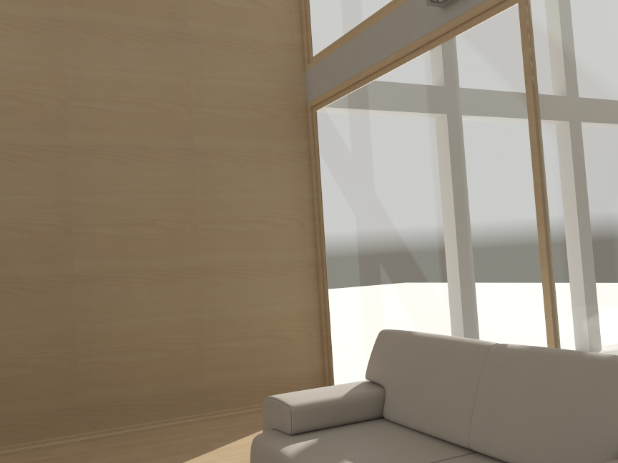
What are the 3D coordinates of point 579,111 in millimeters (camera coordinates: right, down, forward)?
(1348, -597, 3170)

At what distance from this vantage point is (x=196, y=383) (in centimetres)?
521

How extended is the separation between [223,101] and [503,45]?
2.62 m

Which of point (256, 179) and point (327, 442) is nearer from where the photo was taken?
point (327, 442)

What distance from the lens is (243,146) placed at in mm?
5542

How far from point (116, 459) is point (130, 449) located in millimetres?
205

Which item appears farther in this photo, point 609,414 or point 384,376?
point 384,376

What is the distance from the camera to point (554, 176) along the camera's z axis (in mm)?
3326

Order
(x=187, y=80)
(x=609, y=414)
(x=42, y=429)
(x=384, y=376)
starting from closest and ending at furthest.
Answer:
(x=609, y=414), (x=384, y=376), (x=42, y=429), (x=187, y=80)

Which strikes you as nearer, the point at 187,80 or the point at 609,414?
the point at 609,414

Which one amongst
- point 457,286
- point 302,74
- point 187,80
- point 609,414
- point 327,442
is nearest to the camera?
point 609,414

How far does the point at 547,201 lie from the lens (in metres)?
3.37

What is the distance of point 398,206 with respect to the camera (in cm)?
465

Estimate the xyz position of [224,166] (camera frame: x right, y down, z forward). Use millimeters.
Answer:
(-731, -558, 5450)

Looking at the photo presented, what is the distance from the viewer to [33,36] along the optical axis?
484 cm

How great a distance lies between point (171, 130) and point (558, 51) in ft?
10.3

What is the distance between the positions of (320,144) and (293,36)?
106cm

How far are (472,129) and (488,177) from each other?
0.33 meters

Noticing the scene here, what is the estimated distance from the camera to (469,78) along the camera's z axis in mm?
3915

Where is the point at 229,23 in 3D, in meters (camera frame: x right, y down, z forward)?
(-0.70, -1.83, 5.57)

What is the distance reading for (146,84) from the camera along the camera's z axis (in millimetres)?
5202

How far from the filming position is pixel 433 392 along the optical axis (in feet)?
9.32

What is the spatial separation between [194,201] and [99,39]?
4.93ft
